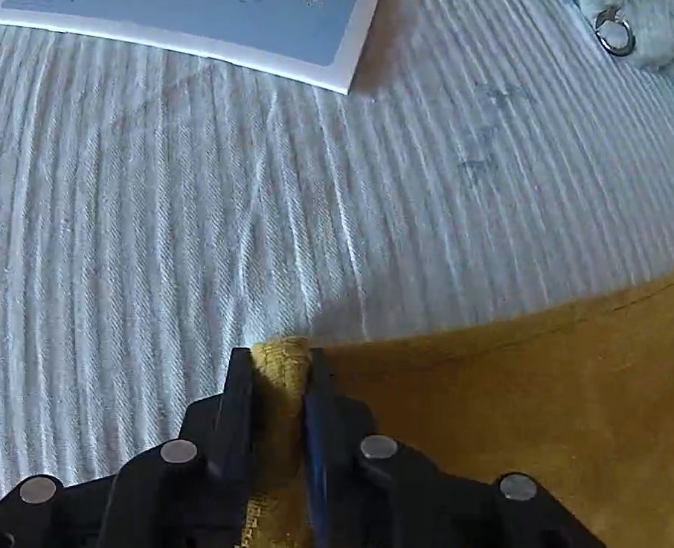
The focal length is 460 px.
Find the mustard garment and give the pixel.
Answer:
(650,410)

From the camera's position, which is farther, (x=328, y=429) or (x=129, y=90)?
(x=129, y=90)

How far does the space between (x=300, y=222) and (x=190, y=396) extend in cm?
6.5

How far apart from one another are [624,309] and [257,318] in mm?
139

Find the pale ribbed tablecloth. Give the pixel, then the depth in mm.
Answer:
(18, 224), 131 mm

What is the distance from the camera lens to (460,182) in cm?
16.3

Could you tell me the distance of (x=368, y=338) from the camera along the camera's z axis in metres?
0.139

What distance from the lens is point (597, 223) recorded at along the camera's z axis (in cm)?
16.9

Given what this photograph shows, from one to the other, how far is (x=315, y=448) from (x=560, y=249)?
126mm

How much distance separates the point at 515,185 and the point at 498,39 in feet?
0.282

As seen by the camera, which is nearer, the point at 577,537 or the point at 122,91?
the point at 577,537

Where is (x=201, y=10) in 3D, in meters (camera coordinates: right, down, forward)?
(-0.056, -0.114, 0.168)

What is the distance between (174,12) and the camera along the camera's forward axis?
16.6cm

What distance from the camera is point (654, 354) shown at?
0.150 metres

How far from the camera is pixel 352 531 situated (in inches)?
2.88

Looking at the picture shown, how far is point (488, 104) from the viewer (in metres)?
0.179

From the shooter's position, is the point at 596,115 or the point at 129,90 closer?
the point at 129,90

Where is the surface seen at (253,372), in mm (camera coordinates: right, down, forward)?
(-21, 25, 112)

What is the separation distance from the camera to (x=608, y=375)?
14.4 centimetres
